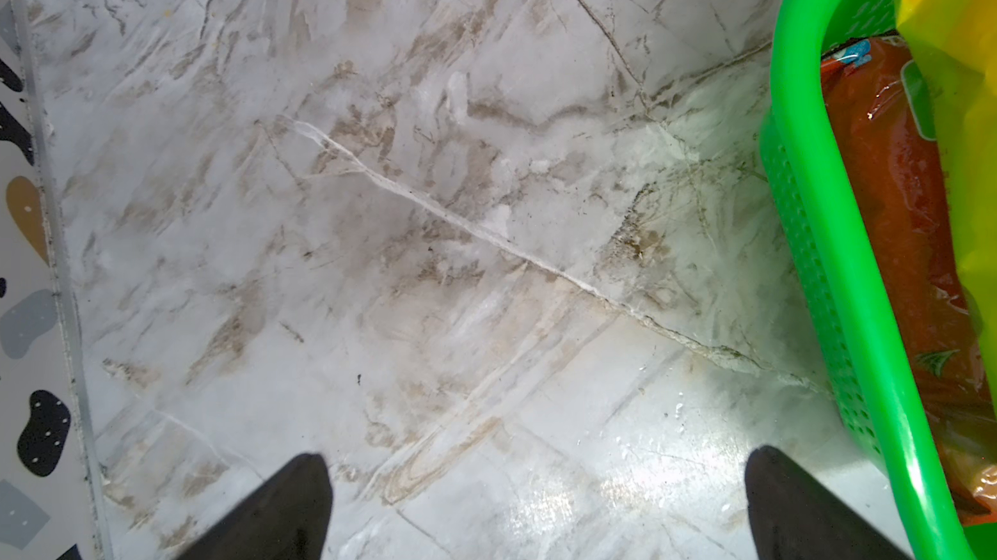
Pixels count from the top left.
(1) The basket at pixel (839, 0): how far in front of the fingers, along the direction the hand points, in centimeters?
Solution: 11
(2) In end-effector terms, how much left/right and up/down until the tool tip points at the basket, in centimeters?
Solution: 11 to the right, 9 up
